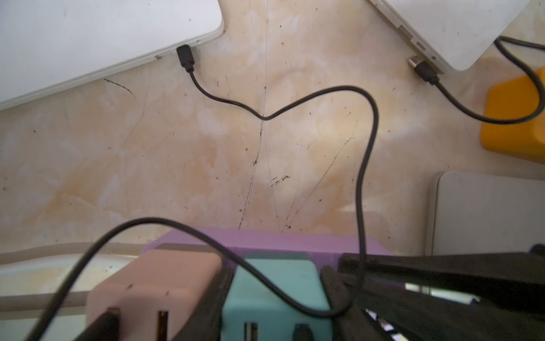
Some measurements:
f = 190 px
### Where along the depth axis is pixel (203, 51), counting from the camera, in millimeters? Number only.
145

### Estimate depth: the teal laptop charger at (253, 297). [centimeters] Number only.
7.0

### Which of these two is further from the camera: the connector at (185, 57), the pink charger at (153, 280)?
connector

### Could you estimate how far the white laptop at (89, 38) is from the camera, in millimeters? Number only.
131

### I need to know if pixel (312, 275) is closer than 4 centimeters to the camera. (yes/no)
No.

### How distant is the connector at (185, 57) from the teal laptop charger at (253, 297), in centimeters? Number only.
14.5

